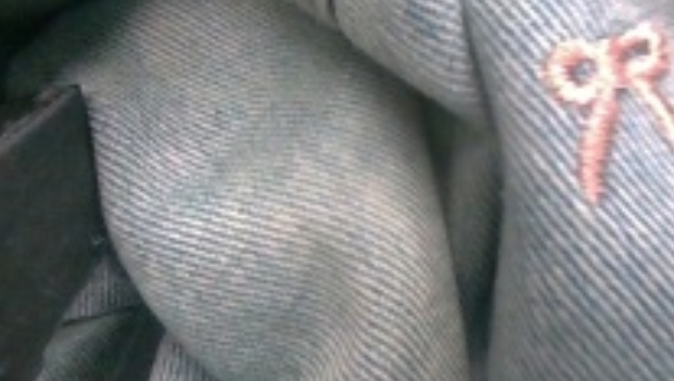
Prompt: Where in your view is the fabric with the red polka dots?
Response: The fabric has thin stripes, not polka dots

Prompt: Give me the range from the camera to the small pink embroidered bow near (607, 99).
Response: 2.5 in.

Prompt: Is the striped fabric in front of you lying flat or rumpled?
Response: Rumpled, with folds

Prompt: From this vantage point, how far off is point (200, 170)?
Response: 3.5 in.

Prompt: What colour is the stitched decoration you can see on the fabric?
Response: Pink

